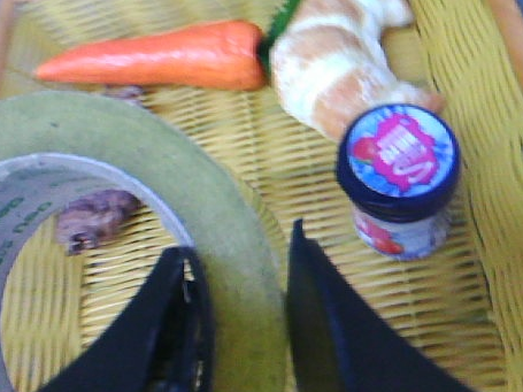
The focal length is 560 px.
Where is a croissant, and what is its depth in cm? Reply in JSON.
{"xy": [338, 61], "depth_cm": 27.4}
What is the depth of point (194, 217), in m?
0.10
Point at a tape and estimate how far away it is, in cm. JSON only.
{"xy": [86, 146], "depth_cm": 10.5}
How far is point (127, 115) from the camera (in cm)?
10.6
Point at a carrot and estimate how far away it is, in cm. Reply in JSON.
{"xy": [155, 58], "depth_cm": 32.7}
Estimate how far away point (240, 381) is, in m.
0.09
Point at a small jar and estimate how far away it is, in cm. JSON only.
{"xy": [398, 171], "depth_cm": 21.8}
